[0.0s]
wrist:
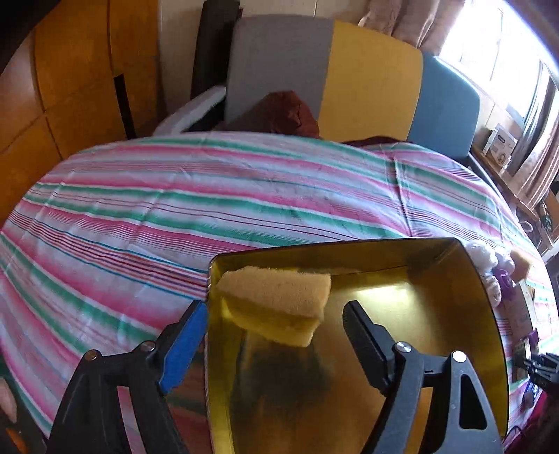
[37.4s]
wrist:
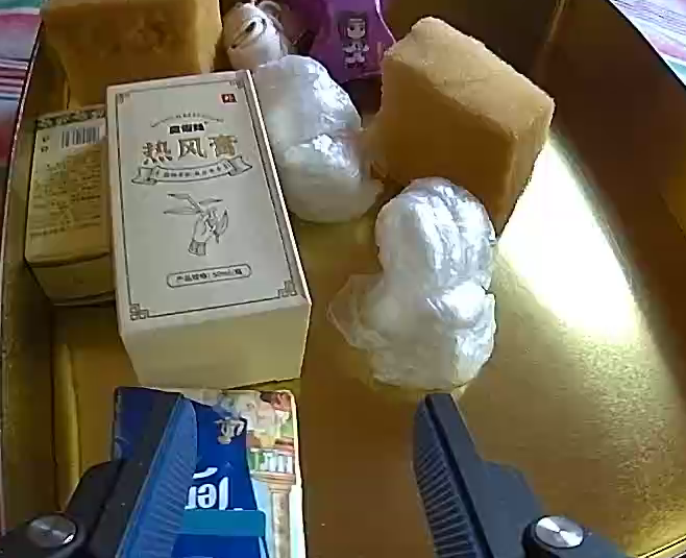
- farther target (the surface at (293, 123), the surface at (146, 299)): The surface at (293, 123)
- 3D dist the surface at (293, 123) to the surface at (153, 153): 2.2 in
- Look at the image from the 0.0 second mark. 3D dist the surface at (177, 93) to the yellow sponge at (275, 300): 50.4 in
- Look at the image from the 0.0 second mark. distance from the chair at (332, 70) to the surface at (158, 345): 34.1 in
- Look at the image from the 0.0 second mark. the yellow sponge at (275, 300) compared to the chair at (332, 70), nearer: The yellow sponge
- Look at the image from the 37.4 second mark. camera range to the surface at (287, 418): 6.9 in
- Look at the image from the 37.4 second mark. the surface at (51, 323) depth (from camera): 8.1 in
